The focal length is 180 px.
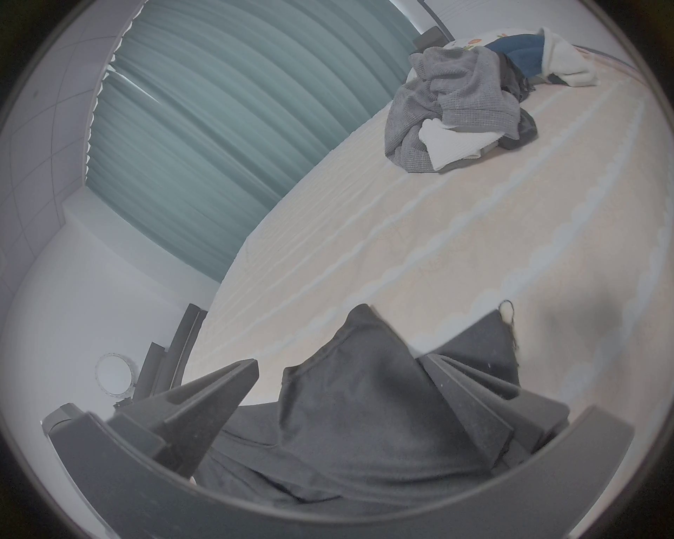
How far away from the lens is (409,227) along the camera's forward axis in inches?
7.89

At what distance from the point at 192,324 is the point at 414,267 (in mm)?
2585

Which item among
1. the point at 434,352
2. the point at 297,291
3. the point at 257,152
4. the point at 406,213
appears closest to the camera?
the point at 434,352

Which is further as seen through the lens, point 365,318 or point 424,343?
point 365,318

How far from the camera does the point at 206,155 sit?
3.967 feet

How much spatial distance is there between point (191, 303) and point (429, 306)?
105.26 inches

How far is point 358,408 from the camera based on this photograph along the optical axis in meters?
0.12

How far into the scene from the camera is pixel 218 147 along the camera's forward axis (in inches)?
46.40

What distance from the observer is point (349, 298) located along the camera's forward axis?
0.21 meters

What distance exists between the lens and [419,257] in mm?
169

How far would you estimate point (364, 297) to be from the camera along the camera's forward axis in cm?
19.3

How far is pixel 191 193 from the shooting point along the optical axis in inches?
56.21

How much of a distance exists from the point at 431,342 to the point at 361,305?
3.02 inches

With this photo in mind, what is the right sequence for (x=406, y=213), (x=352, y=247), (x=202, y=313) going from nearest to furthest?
(x=406, y=213)
(x=352, y=247)
(x=202, y=313)

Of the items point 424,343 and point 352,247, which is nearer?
point 424,343

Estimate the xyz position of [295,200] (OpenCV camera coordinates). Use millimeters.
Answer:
(-186, -315, 788)

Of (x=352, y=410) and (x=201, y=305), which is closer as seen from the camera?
(x=352, y=410)

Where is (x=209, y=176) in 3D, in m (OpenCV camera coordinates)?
(-1.162, -0.854, 1.341)

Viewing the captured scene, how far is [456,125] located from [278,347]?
1.231 ft

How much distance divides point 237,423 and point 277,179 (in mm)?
1604

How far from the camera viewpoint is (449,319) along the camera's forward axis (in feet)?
0.39

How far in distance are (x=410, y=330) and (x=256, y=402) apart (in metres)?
0.24

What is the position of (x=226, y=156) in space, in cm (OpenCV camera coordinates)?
(-93.1, -95.5, 123.8)
